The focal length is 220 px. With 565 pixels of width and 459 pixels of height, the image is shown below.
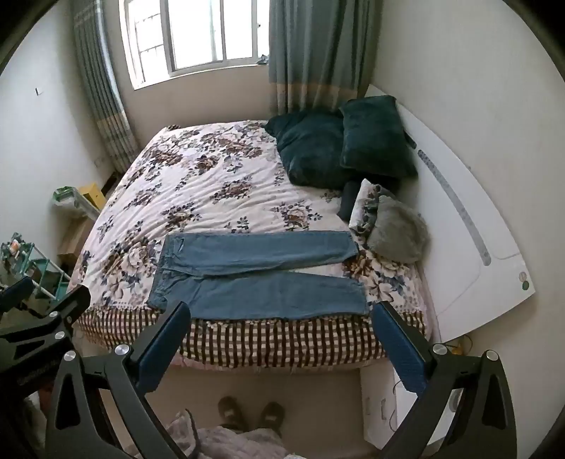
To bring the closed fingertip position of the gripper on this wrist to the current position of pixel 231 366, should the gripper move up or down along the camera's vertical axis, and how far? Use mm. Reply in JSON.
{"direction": "down", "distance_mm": 430}

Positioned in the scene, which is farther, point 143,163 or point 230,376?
point 143,163

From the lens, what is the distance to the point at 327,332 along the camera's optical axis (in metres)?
0.74

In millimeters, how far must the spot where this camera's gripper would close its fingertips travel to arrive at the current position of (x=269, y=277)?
763

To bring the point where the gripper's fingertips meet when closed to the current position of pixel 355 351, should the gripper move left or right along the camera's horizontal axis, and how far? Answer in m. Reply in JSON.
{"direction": "right", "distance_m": 0.277}

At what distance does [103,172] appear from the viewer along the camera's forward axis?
1.90 metres

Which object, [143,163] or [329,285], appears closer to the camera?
[329,285]

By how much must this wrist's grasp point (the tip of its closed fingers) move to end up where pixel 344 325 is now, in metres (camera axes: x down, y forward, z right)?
(0.283, 0.625, 0.242)

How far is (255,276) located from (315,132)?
2.976ft

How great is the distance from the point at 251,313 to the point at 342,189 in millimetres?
841

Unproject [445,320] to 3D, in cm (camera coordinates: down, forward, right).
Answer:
(35.7, 71.8, 74.4)

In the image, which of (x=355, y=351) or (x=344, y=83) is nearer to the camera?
(x=355, y=351)

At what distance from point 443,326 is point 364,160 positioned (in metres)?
0.92

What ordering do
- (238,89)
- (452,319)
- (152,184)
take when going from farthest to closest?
1. (238,89)
2. (152,184)
3. (452,319)

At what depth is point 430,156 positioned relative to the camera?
0.88 metres

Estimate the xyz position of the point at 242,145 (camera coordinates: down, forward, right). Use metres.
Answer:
(-0.713, 1.476, -0.285)

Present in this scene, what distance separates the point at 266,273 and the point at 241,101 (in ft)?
5.70

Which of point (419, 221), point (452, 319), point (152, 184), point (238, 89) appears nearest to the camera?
point (452, 319)

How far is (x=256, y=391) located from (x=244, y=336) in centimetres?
56.2

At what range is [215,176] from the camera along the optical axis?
49.98 inches

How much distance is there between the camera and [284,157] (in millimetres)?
1277

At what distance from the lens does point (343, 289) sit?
846 mm

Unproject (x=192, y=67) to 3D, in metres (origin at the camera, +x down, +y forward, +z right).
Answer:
(-1.717, 1.486, -0.864)

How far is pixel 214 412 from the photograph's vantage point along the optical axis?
0.89 meters

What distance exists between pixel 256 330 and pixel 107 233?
1062mm

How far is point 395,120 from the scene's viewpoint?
1.04 metres

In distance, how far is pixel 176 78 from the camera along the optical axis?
147.1 cm
